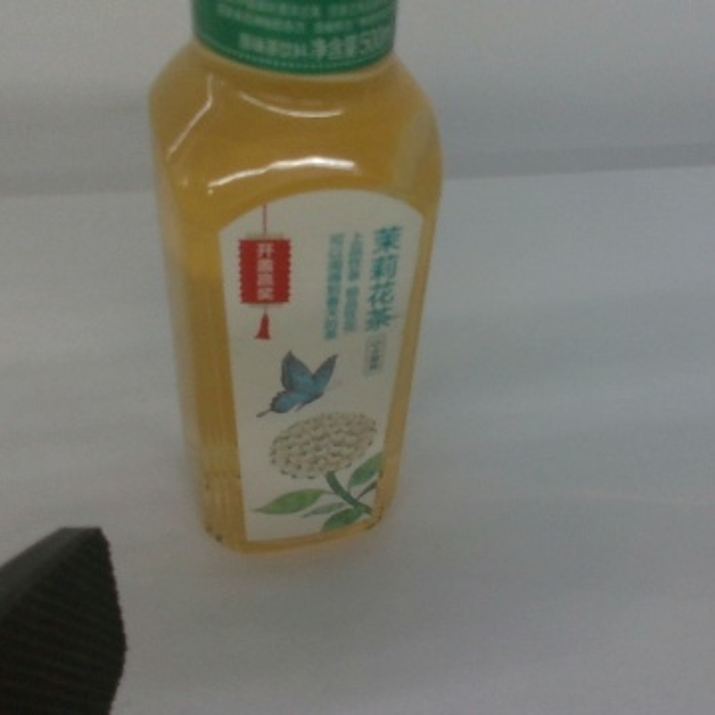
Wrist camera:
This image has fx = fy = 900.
The green label located at (283, 36) is located 106 mm from the end effector's fingertips.
To grasp the bottle, the jaws have to slide left.
In the gripper's forward direction, the gap from the tips to the bottle measures 81 mm.
